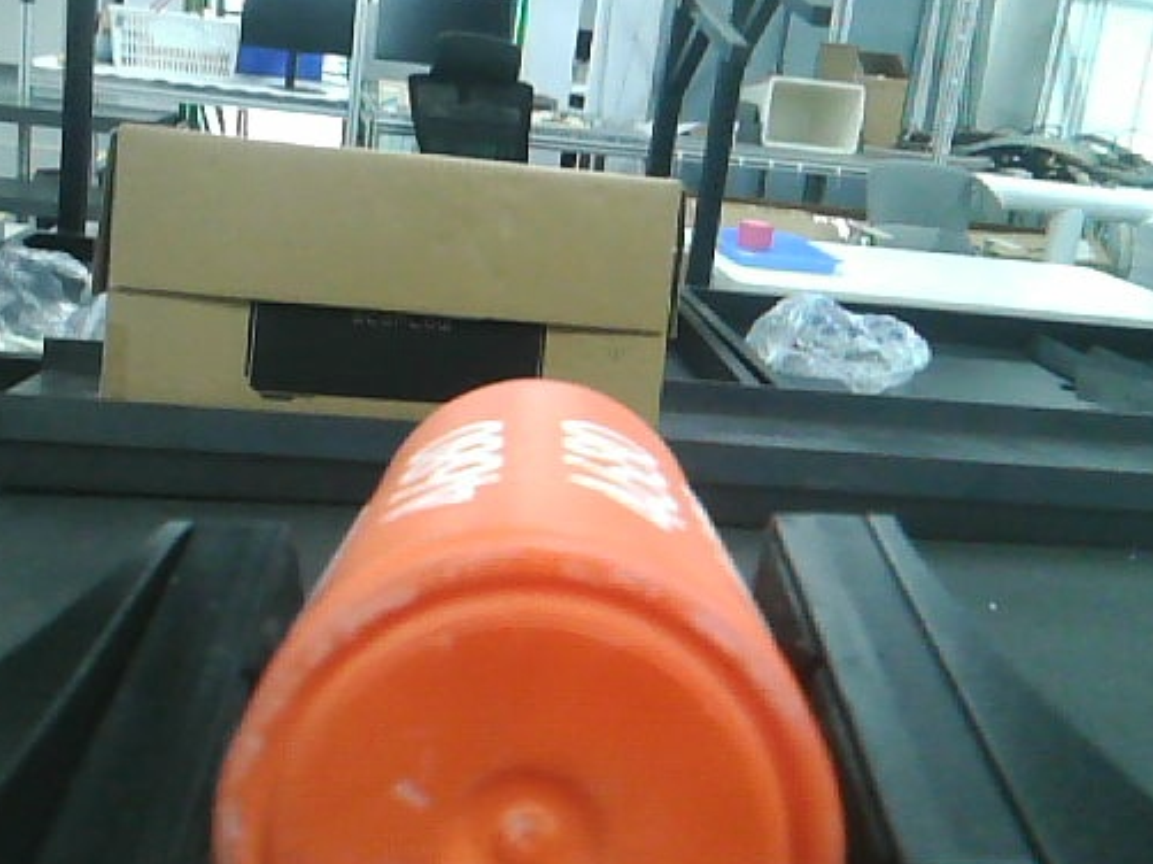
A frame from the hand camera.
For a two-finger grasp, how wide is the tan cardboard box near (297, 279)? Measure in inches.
8.4 inches
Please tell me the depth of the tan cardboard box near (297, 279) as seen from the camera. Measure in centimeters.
89.8 centimeters
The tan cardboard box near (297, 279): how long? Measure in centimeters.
44.8 centimeters
